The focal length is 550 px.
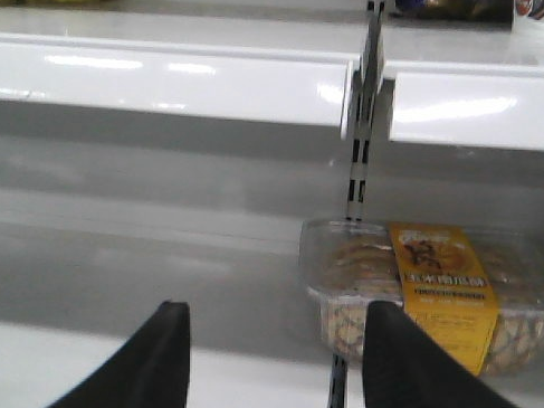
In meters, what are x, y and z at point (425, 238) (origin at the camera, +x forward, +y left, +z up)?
(0.537, -0.149, -0.034)

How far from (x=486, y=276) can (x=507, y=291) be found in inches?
0.93

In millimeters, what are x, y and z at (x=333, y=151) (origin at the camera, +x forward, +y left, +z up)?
(636, -71, 61)

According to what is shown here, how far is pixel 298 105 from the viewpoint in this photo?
0.256 meters

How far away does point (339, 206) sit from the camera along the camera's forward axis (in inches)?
26.11

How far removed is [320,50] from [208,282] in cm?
41.5

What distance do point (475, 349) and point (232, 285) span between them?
0.897 feet

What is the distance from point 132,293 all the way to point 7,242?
0.219m

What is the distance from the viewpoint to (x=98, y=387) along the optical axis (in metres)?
0.083

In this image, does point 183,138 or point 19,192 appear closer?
point 183,138

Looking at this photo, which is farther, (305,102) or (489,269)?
(489,269)

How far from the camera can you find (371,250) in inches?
20.60

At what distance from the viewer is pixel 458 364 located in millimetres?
89

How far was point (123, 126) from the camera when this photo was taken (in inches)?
26.71

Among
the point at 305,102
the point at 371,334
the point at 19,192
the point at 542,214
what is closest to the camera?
the point at 371,334

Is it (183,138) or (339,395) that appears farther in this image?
(183,138)

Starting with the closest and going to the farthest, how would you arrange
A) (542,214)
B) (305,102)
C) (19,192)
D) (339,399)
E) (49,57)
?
(305,102) < (49,57) < (339,399) < (542,214) < (19,192)

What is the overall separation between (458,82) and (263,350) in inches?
14.42

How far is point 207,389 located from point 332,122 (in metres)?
0.309

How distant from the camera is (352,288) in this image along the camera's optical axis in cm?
46.5

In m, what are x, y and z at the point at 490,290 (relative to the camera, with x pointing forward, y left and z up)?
(0.455, -0.180, -0.071)

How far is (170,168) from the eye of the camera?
2.260ft

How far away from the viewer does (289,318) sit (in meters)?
0.576
